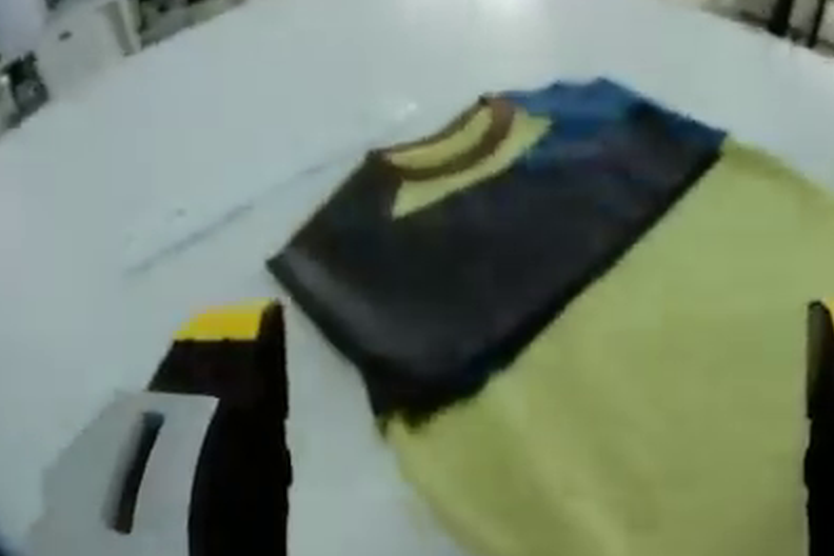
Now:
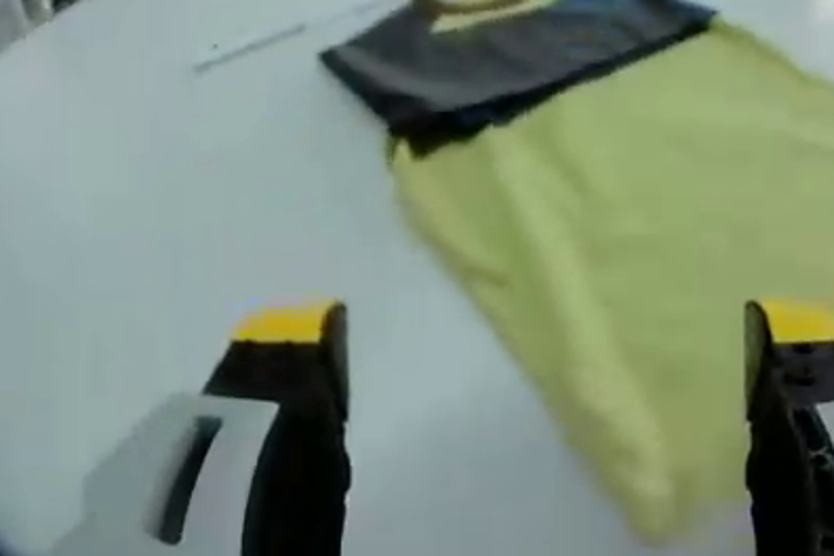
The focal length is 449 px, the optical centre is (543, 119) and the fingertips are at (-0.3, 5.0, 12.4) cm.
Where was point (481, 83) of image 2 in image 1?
[470, 307]
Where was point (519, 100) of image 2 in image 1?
[523, 332]
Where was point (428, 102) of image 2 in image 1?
[414, 365]
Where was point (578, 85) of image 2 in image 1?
[588, 287]
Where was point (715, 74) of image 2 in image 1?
[734, 223]
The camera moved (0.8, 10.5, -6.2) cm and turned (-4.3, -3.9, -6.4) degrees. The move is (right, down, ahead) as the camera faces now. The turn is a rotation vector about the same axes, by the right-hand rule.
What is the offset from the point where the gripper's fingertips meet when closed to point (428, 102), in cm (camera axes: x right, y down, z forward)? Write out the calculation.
In image 1: (414, 365)
Lens distortion: too large to triangulate
Depth by eye ≈ 27.0 cm
Right of the camera ≈ -7.1 cm
Down from the camera ≈ -1.1 cm
From the fingertips = (right, down, depth) - fingertips = (-7.1, -1.1, 27.0) - (-0.3, 5.0, 12.4) = (-6.8, -6.1, 14.6) cm
Would closing now pinch that exact spot? no
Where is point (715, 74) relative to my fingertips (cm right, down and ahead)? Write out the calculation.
In image 1: (734, 223)
Lens distortion: too large to triangulate
Depth by eye ≈ 33.3 cm
Right of the camera ≈ 13.5 cm
Down from the camera ≈ -3.5 cm
From the fingertips = (right, down, depth) - fingertips = (13.5, -3.5, 33.3) - (-0.3, 5.0, 12.4) = (13.8, -8.5, 20.9) cm
Would closing now pinch that exact spot? no
